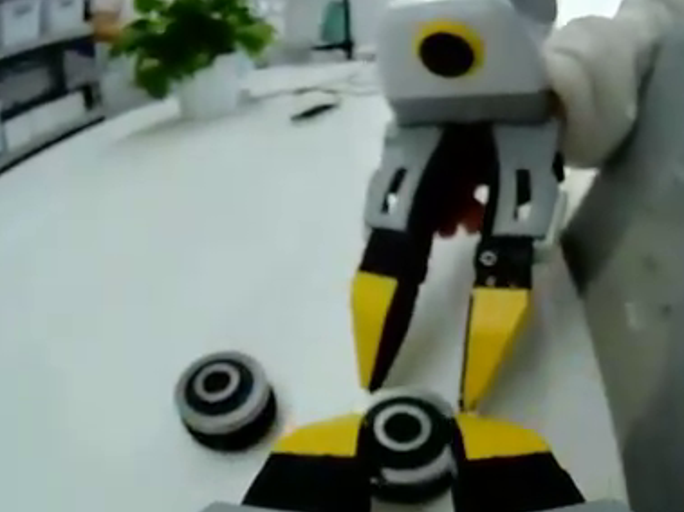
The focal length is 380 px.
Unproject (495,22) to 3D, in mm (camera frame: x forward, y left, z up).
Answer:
(117, -55, 89)

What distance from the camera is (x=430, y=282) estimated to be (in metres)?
0.222

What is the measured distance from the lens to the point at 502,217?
0.141 meters

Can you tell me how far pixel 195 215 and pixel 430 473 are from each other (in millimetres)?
296

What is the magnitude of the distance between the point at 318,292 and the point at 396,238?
77 mm

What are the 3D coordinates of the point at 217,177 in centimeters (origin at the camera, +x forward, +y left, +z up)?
(41.2, 14.2, 8.6)

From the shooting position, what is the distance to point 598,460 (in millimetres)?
110

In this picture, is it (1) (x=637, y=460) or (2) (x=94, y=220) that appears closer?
(1) (x=637, y=460)

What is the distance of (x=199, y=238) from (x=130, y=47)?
23.04 inches

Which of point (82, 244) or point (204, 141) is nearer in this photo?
point (82, 244)

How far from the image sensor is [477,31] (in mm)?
121

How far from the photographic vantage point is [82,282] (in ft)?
0.831

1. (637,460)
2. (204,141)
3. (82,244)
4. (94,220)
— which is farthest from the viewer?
(204,141)

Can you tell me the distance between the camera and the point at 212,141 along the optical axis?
55.7 centimetres

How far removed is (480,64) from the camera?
131 mm

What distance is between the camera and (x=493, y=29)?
119mm

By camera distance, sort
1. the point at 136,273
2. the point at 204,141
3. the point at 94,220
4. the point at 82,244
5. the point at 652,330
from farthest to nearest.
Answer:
1. the point at 204,141
2. the point at 94,220
3. the point at 82,244
4. the point at 136,273
5. the point at 652,330

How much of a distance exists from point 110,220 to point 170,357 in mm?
233

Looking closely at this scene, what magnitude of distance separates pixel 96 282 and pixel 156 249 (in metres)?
0.058

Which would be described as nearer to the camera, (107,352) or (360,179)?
(107,352)

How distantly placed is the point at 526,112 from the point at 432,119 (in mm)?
45

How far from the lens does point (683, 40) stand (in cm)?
14.4

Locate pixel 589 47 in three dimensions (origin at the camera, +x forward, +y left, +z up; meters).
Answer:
(0.177, -0.150, 0.132)
